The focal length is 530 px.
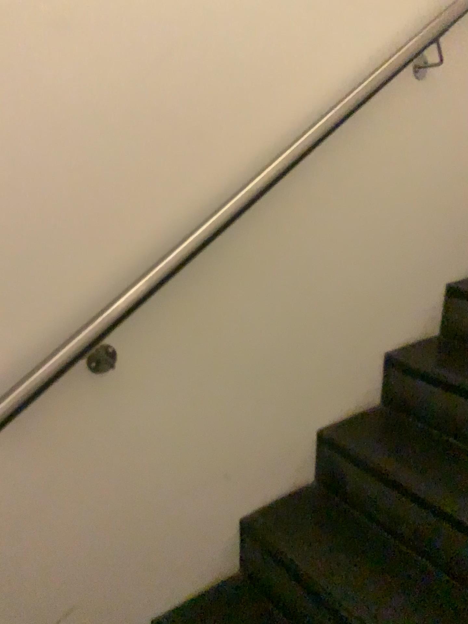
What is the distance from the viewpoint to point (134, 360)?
106cm

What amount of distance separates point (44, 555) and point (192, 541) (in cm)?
38

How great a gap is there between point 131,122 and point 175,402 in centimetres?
58

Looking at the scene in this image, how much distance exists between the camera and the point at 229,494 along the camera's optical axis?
134cm

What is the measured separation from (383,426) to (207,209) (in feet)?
2.74

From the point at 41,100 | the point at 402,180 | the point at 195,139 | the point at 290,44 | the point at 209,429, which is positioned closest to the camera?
the point at 41,100

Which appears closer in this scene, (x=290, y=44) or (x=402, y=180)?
(x=290, y=44)

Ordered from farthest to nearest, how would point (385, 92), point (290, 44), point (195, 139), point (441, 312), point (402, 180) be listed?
1. point (441, 312)
2. point (402, 180)
3. point (385, 92)
4. point (290, 44)
5. point (195, 139)

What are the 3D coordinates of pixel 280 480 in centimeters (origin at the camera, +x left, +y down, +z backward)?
(-13, 48, -145)

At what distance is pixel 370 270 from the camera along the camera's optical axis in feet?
4.82

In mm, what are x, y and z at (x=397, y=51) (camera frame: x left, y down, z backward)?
(-381, -589, -1224)

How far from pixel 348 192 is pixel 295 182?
0.20 metres

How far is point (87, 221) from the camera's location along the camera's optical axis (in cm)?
93

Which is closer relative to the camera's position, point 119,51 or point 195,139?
point 119,51

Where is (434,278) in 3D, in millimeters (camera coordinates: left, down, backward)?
(-627, -85, -1646)

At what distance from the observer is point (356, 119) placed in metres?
1.28

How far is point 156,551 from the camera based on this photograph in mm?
1234

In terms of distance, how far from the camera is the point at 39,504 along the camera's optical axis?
102cm

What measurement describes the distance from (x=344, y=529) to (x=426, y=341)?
0.66m

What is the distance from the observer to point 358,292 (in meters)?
1.46

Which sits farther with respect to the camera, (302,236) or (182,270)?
(302,236)

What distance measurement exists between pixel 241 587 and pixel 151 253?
923mm

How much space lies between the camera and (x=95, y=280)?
3.19ft
